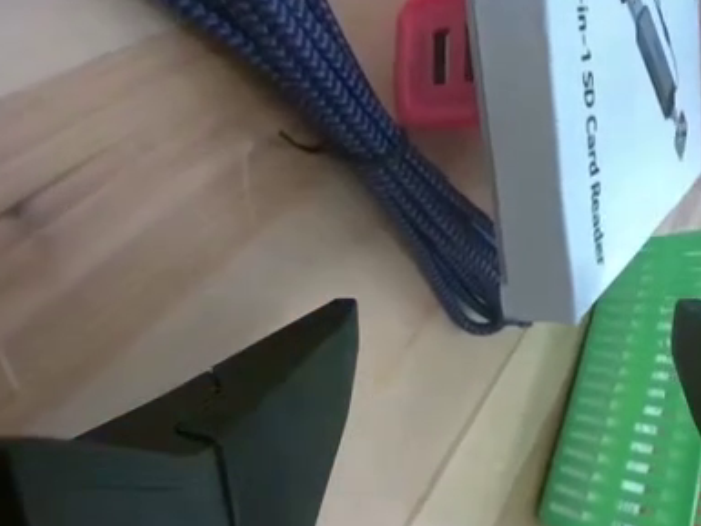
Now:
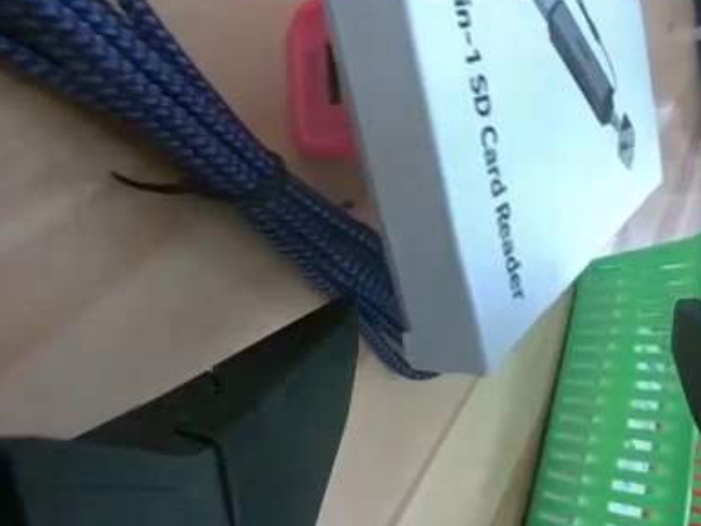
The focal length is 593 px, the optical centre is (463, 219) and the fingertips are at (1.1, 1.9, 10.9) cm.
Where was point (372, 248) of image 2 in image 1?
[466, 213]
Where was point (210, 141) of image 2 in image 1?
[356, 110]
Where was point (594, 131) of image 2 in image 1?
[659, 124]
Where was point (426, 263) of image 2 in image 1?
[535, 228]
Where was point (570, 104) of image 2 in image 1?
[646, 99]
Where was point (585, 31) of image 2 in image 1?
[660, 34]
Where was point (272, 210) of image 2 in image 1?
[393, 173]
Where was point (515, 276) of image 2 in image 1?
[599, 245]
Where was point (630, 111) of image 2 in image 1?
[686, 108]
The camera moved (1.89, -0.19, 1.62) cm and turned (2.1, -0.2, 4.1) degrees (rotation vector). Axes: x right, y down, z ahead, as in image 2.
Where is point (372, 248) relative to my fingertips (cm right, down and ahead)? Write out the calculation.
In image 1: (466, 213)
Lens distortion: small
Corrected for the turn = (466, 213) rotated by (-2.1, 0.2, -4.1) degrees = (468, 234)
Shift in x = 468 − 372 = 96 px
Pixels from centre = 468 − 463 = 5 px
Depth = (focal length × move right − pixels from centre × move ahead) / shift = (593 × 1.89 − 5 × 1.62) / 96 = (1120.77 − 8.1) / 96 = 1112.67 / 96 = 11.6 cm
Right of the camera = (x − centre x) × depth / focal length = (372 − 463) × 11.6 / 593 = -1.8 cm
Down from the camera = (y − centre y) × depth / focal length = (248 − 219) × 11.6 / 593 = 0.6 cm
Offset = (right, down, depth) − fingertips = (-1.8, 0.6, 11.6) − (1.1, 1.9, 10.9) = (-2.9, -1.3, 0.7) cm
Between the fingers? maybe
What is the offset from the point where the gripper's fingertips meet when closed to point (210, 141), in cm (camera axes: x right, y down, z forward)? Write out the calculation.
In image 1: (356, 110)
Lens distortion: small
Corrected for the turn = (356, 110) rotated by (-2.1, 0.2, -4.1) degrees = (352, 140)
Shift in x = 352 − 210 = 142 px
Pixels from centre = 352 − 463 = -111 px
Depth = (focal length × move right − pixels from centre × move ahead) / shift = (593 × 1.89 − (-111) × 1.62) / 142 = (1120.77 − (-179.82)) / 142 = 1300.59 / 142 = 9.2 cm
Right of the camera = (x − centre x) × depth / focal length = (210 − 463) × 9.2 / 593 = -3.9 cm
Down from the camera = (y − centre y) × depth / focal length = (141 − 219) × 9.2 / 593 = -1.2 cm
Offset = (right, down, depth) − fingertips = (-3.9, -1.2, 9.2) − (1.1, 1.9, 10.9) = (-5.0, -3.1, -1.7) cm
Between the fingers? no
